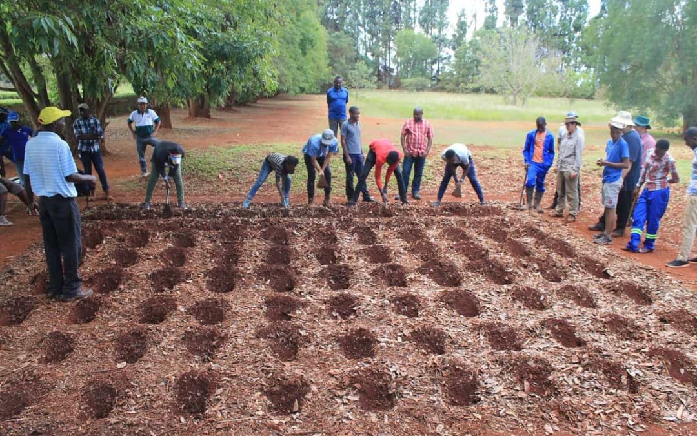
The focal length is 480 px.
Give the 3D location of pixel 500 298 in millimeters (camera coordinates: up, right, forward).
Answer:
(-818, 1554, 4906)

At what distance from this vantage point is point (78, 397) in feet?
11.1

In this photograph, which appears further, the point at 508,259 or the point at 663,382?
the point at 508,259

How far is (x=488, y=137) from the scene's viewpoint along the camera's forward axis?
676 inches

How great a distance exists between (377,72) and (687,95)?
57.4 meters

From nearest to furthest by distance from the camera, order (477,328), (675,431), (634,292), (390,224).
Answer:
(675,431) < (477,328) < (634,292) < (390,224)

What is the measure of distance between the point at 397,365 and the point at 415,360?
17cm

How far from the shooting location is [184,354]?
12.8 feet

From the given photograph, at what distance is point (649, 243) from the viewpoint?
6.48 metres

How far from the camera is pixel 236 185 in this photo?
10055 mm

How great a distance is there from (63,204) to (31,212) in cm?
391

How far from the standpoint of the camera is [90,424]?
10.3ft

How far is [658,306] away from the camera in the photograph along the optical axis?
482cm

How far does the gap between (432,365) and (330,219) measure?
11.8 feet

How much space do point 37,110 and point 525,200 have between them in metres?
9.03

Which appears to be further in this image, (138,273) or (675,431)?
(138,273)

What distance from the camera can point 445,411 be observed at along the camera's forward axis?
130 inches

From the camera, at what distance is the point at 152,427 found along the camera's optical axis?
312 centimetres

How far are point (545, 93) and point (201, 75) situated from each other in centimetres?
3954

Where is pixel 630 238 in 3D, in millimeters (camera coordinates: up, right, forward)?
(-303, 4134, 7043)

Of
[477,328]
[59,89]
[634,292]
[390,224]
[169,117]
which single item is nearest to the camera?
[477,328]

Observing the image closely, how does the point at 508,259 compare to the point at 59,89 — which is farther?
the point at 59,89

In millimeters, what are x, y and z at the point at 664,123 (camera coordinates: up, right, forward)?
(3469, 11631, 17672)
